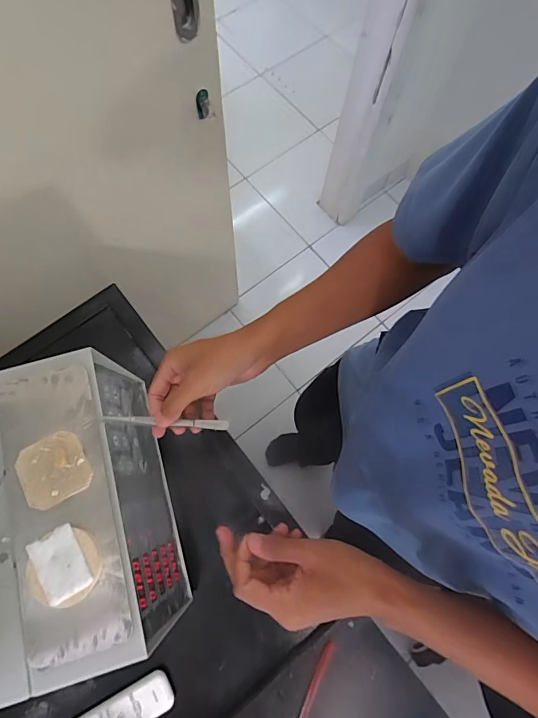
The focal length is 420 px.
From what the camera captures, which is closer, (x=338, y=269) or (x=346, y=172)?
(x=338, y=269)

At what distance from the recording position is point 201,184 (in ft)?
2.864

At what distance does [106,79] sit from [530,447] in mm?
655

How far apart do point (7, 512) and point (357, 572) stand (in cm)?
35.3

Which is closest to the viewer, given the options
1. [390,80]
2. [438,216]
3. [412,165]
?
[438,216]

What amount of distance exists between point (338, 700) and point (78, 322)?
2.256 feet

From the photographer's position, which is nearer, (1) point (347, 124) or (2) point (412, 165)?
(1) point (347, 124)

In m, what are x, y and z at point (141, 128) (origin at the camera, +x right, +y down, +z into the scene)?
(-0.211, -0.384, 0.679)

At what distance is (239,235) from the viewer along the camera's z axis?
158.1 cm

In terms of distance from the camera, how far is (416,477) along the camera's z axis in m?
0.381

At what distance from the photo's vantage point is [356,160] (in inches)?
55.28

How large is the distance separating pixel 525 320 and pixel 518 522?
0.428 ft

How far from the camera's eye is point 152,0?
0.494 metres

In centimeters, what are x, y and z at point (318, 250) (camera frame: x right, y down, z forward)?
(19.4, -43.4, 167.6)

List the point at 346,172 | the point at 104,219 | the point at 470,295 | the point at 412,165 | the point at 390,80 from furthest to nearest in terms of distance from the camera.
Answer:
the point at 412,165, the point at 346,172, the point at 390,80, the point at 104,219, the point at 470,295

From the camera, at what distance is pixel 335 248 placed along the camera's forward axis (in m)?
1.700

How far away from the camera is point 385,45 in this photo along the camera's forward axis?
107.2 cm

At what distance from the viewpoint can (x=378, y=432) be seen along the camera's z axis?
432 mm

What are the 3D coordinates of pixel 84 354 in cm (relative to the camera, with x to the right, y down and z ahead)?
(-21.6, -0.5, 48.2)

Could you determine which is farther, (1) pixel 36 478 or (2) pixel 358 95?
(2) pixel 358 95

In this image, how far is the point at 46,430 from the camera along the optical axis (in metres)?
0.452

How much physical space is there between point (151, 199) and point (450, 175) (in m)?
0.652

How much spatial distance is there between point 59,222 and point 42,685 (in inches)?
25.96
